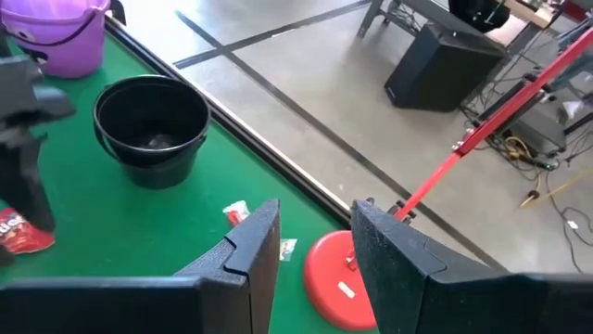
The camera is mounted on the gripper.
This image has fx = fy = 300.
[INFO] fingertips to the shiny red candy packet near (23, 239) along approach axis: 21 centimetres
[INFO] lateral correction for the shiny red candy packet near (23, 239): left by 34 centimetres
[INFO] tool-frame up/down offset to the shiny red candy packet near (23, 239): down by 16 centimetres
